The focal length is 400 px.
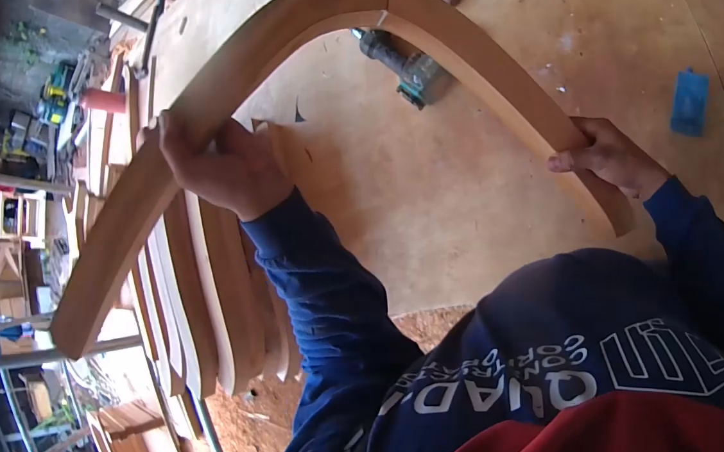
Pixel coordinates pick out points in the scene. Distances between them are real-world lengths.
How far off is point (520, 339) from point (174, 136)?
13.14 inches

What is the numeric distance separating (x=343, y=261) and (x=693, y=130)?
1.658 feet

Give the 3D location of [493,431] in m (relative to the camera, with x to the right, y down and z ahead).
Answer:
(0.061, 0.106, 0.172)

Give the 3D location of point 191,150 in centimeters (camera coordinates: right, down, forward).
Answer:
(-15.4, -6.2, 32.3)

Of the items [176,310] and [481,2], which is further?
[176,310]

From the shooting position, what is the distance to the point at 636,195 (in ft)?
1.23

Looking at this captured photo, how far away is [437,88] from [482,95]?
0.26 m

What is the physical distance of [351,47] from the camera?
764mm

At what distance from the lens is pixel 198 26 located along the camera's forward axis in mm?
1087

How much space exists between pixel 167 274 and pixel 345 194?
38.2cm

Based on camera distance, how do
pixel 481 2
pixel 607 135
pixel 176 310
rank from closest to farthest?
pixel 607 135
pixel 481 2
pixel 176 310

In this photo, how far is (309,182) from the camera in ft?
2.71

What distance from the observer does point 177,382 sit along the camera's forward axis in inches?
27.47

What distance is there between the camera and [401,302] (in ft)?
2.35

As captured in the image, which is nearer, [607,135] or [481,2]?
[607,135]

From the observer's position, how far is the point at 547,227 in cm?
56.3

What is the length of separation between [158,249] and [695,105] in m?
0.93

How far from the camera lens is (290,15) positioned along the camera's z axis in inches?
13.12

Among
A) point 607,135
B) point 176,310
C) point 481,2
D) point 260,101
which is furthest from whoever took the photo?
point 260,101

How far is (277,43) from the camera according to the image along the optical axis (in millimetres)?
337

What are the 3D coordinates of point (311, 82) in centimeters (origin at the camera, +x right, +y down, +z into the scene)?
(-11.9, -31.0, 82.7)

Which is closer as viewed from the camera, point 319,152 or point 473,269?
point 473,269

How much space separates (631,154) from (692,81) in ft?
0.66
